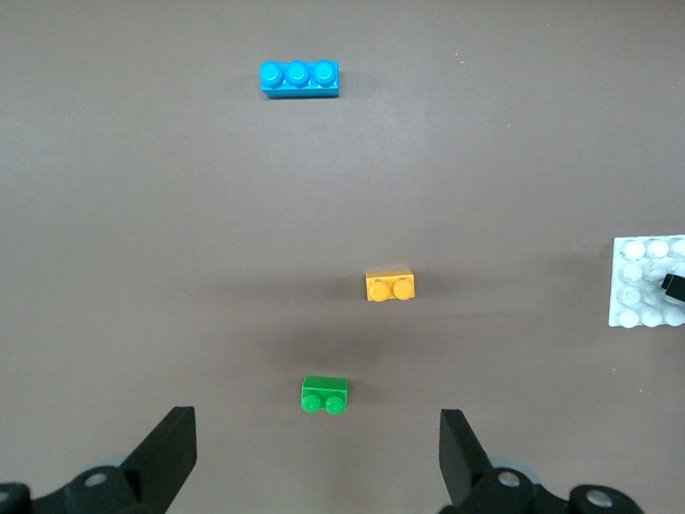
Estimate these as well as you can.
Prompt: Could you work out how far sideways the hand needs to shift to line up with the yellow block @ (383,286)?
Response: 5.8 centimetres to the right or so.

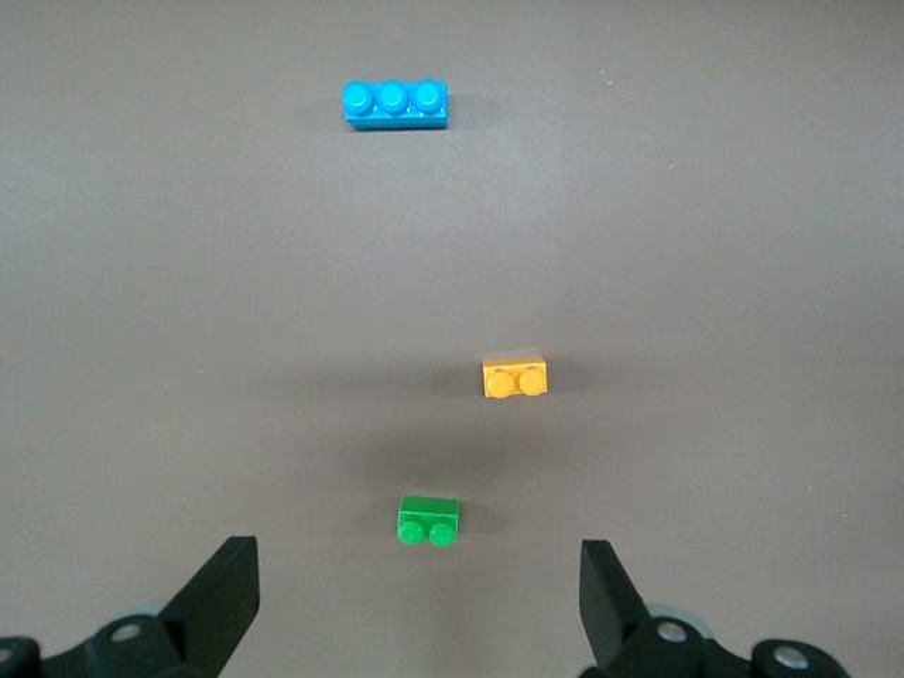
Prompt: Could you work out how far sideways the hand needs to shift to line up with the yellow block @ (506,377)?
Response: 5.8 centimetres to the right or so.

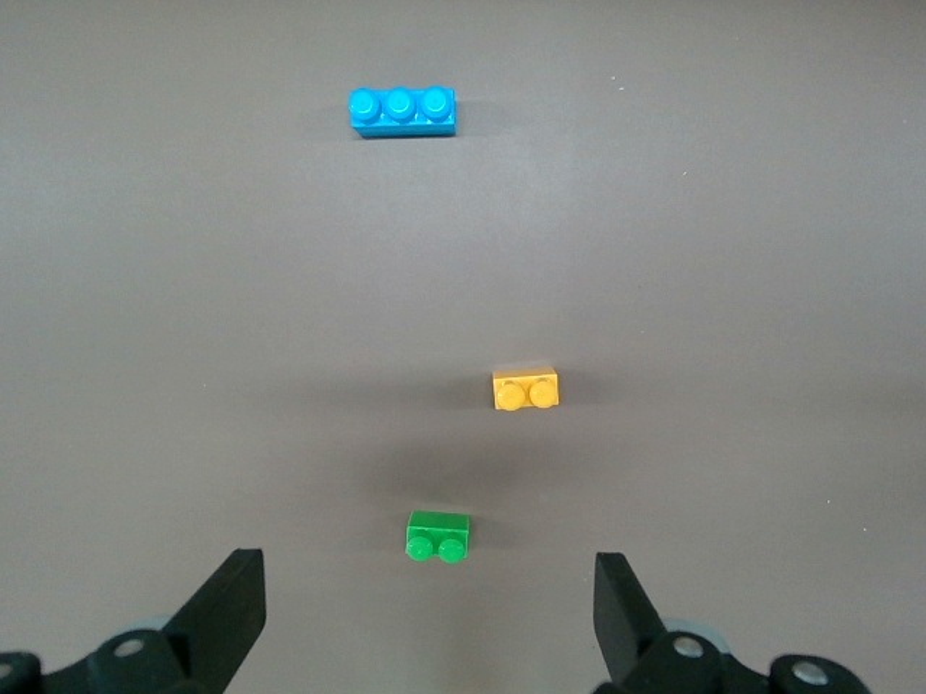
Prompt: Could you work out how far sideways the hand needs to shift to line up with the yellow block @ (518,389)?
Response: 5.9 centimetres to the right or so.

